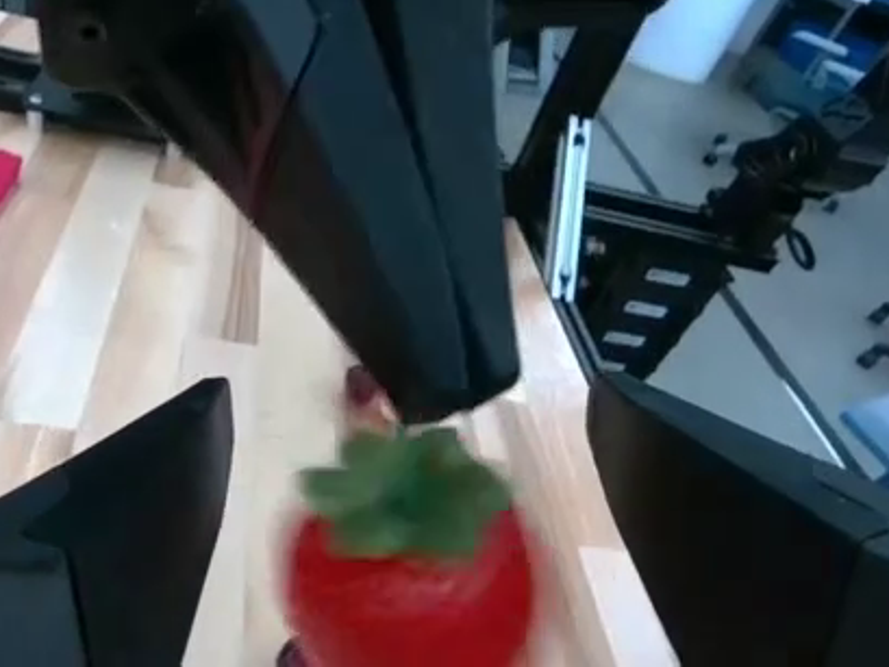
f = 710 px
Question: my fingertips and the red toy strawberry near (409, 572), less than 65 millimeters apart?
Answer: yes

